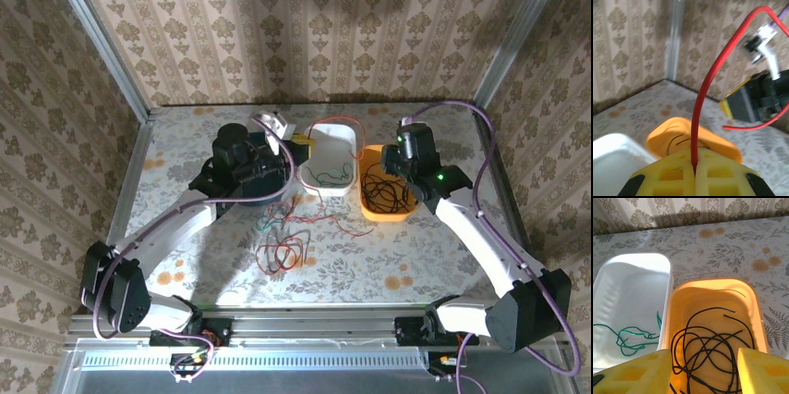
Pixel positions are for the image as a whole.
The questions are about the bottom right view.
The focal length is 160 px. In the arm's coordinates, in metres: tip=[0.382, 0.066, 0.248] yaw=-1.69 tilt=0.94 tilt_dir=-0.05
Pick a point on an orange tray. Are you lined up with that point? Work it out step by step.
Orange tray: pixel (709, 283)
Where the gripper would land if it went straight down: (714, 374)
Error right in the image ~ 0.000 m
Error up in the image ~ 0.160 m
Image right, in the arm's axes = (cos(yaw), sin(yaw)) = (cos(-1.69), sin(-1.69)) = (-0.119, -0.993)
Image up, in the arm's axes = (-sin(yaw), cos(yaw)) = (0.993, -0.119)
Move = error right * image right + error up * image up = 0.000 * (-0.119, -0.993) + 0.160 * (0.993, -0.119) = (0.159, -0.019) m
New position = tip + move = (0.382, 0.066) + (0.159, -0.019) = (0.541, 0.047) m
Length of the move = sqrt(0.159**2 + (-0.019)**2) = 0.160 m
Lined up (within 0.02 m)? 0.160 >= 0.02, so no
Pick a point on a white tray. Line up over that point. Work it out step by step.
White tray: pixel (632, 288)
Where the gripper would land if it went straight down: (714, 374)
Error right in the image ~ -0.193 m
Error up in the image ~ 0.193 m
Image right, in the arm's axes = (cos(yaw), sin(yaw)) = (cos(-1.69), sin(-1.69)) = (-0.119, -0.993)
Image up, in the arm's axes = (-sin(yaw), cos(yaw)) = (0.993, -0.119)
Move = error right * image right + error up * image up = -0.193 * (-0.119, -0.993) + 0.193 * (0.993, -0.119) = (0.215, 0.169) m
New position = tip + move = (0.382, 0.066) + (0.215, 0.169) = (0.597, 0.235) m
Length of the move = sqrt(0.215**2 + 0.169**2) = 0.273 m
Already lined up (within 0.02 m)? 0.273 >= 0.02, so no
